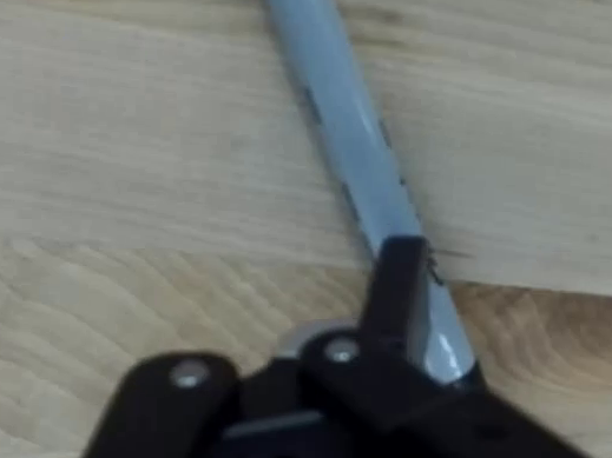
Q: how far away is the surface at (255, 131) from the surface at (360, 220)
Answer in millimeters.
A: 26 millimeters
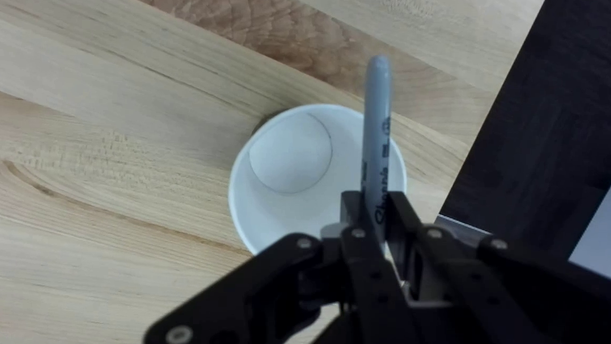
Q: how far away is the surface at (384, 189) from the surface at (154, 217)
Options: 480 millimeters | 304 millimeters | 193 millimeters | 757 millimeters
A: 193 millimeters
